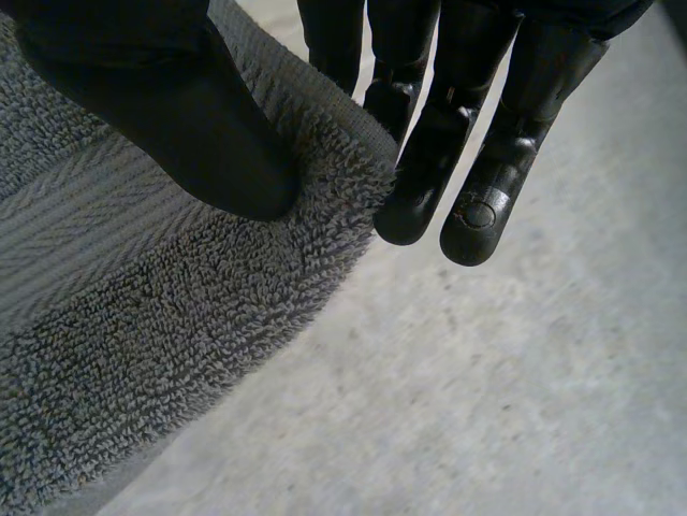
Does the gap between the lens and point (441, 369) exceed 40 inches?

nope

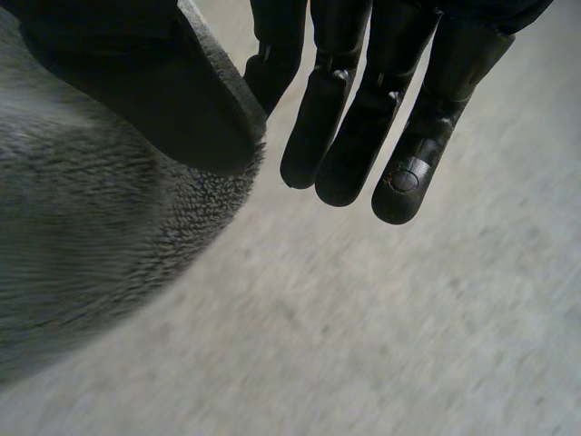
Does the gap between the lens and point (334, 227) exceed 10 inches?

yep

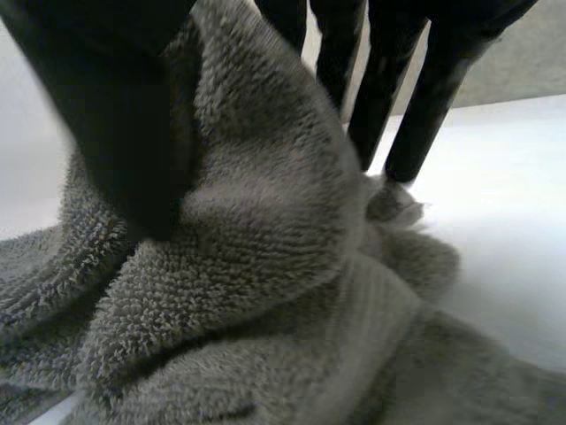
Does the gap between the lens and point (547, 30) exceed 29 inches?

nope

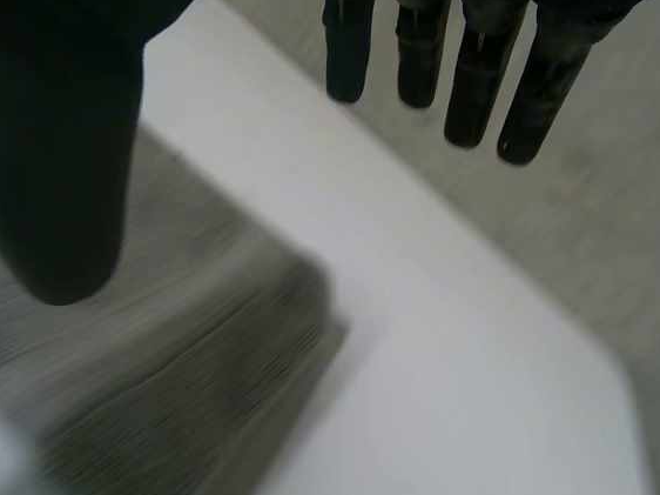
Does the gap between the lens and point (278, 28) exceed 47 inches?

nope

